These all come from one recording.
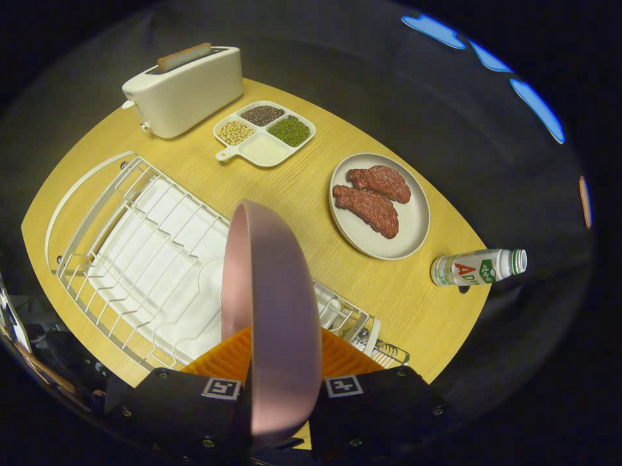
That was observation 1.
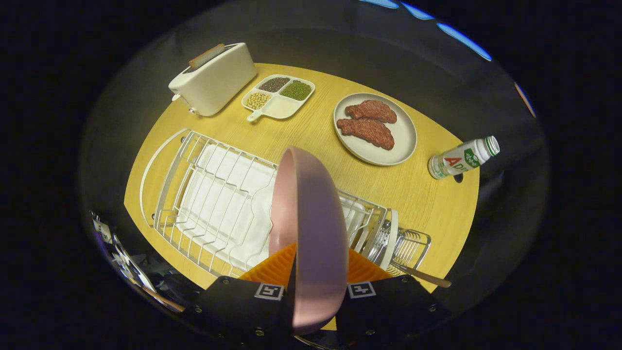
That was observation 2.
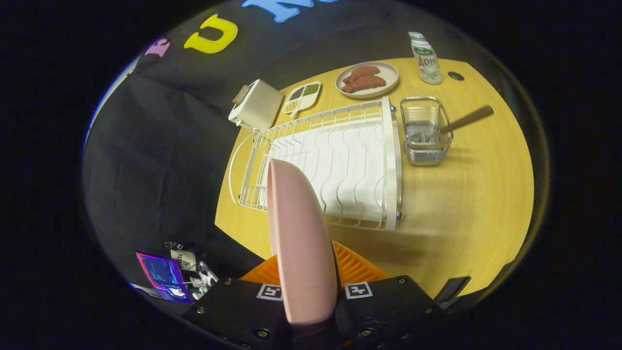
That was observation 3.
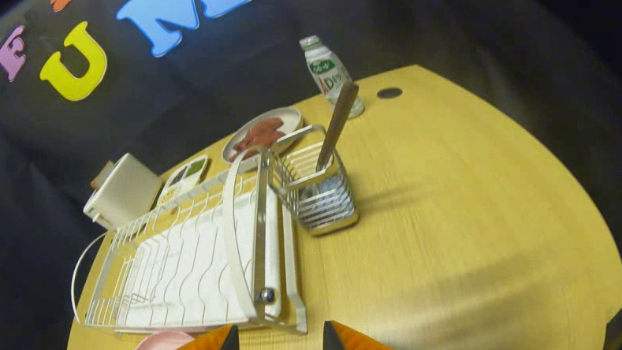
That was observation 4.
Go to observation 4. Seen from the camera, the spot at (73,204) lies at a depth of 810 millimeters.
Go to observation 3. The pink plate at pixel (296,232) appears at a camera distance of 76 millimeters.
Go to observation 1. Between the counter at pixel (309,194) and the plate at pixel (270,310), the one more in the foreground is the plate.
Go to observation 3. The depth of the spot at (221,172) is 1000 millimeters.
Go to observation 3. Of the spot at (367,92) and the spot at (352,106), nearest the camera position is the spot at (352,106).
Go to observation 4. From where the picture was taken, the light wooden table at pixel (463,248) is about 198 millimeters away.
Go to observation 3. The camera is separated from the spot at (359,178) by 305 millimeters.
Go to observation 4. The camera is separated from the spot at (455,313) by 153 millimeters.
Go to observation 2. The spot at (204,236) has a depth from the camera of 251 millimeters.
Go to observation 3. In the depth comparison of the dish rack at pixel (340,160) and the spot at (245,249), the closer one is the dish rack at pixel (340,160).
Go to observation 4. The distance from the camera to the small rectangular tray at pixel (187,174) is 636 millimeters.
